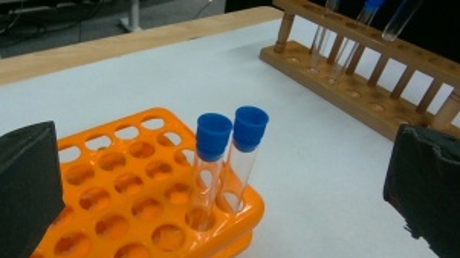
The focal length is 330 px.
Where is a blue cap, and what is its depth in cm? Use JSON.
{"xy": [214, 124], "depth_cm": 15.2}
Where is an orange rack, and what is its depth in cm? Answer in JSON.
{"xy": [119, 255], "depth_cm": 17.5}
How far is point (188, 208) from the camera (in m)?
0.191
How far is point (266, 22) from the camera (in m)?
0.573
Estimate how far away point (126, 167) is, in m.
0.218
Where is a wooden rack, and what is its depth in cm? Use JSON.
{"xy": [372, 103], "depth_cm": 37.3}
